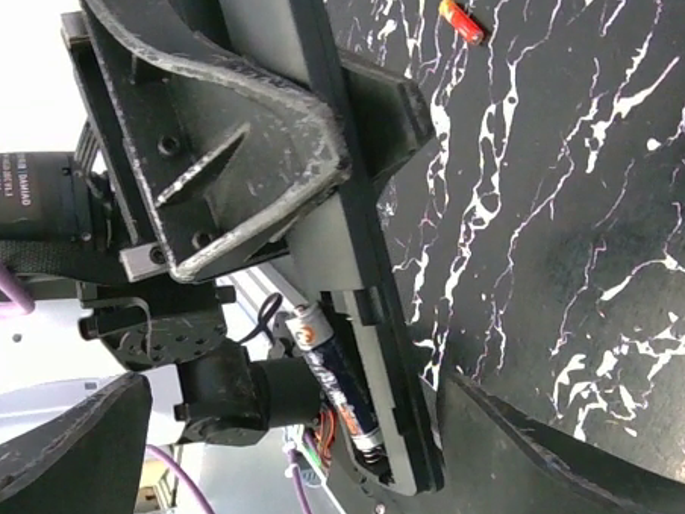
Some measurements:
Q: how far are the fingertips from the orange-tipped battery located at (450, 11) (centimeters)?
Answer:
33.5
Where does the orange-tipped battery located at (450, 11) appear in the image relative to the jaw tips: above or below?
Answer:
above
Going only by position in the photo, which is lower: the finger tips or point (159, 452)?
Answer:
point (159, 452)
